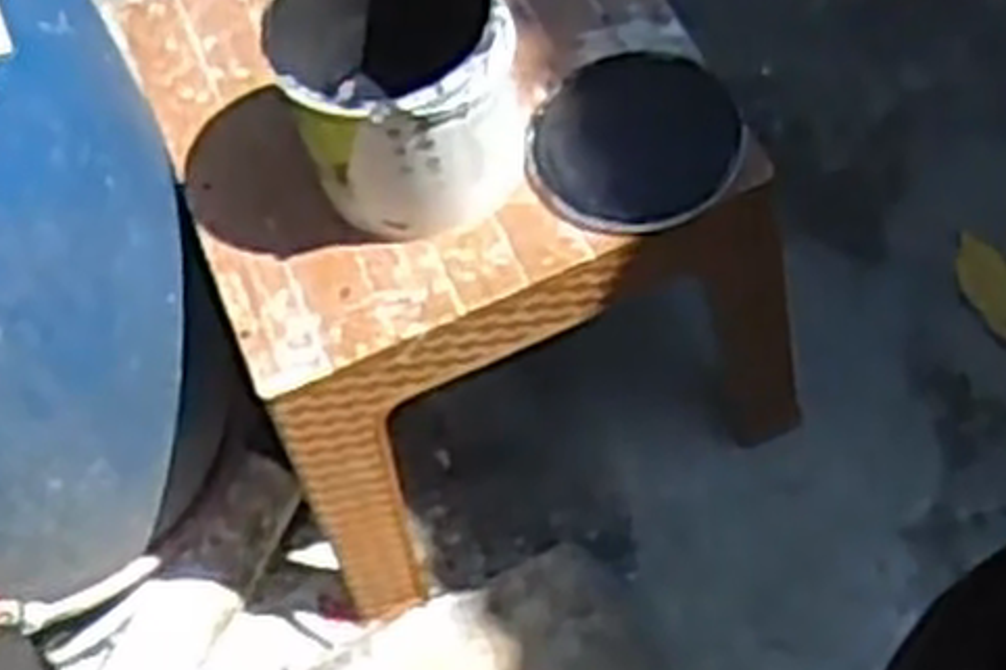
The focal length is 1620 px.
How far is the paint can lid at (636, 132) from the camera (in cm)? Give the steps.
Endpoints: (527, 146), (745, 146)
True size ≈ 18.9 cm
Size in the image = 745 - 527 = 218 px
Distance = focal length · true size / size in the image = 1620 · 18.9 / 218 = 140.4 cm
